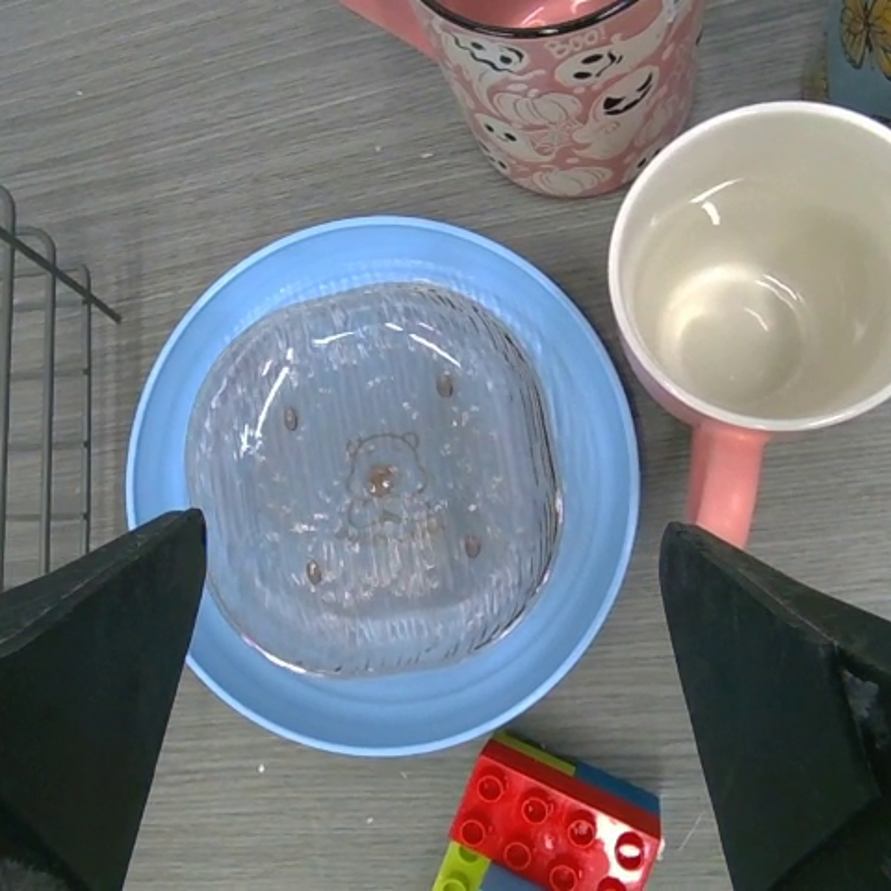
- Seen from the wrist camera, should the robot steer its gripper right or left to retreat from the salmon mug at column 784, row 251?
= left
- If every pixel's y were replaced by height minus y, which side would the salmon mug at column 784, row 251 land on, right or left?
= right
